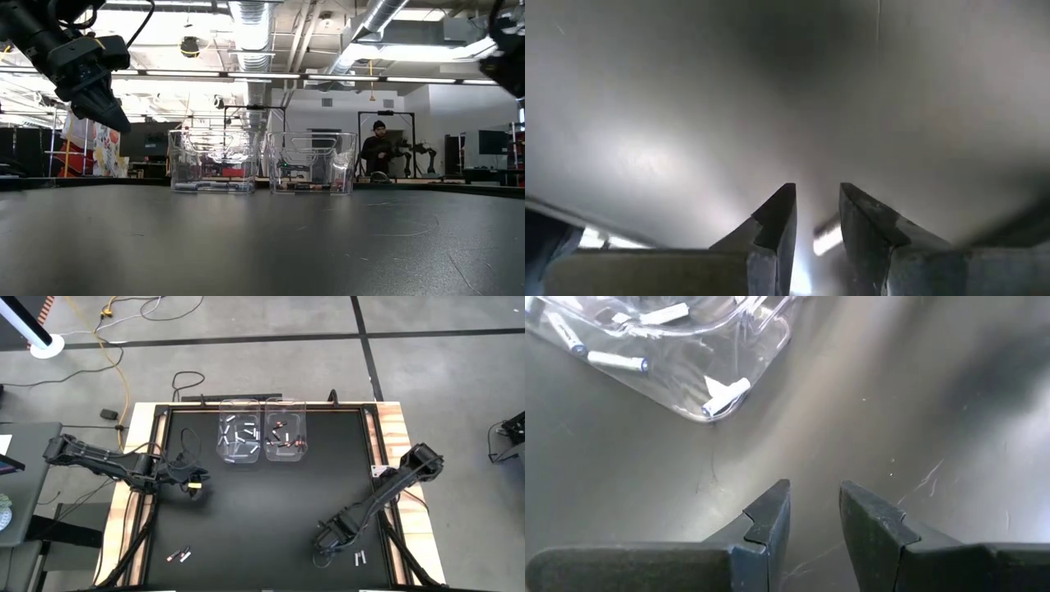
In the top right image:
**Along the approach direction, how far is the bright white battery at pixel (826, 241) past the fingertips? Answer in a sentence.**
Only counting the approach direction, the bright white battery at pixel (826, 241) is forward of the fingertip plane by 0.070 m.

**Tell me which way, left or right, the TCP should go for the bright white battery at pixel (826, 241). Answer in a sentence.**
To line up with the bright white battery at pixel (826, 241), the gripper must shift right.

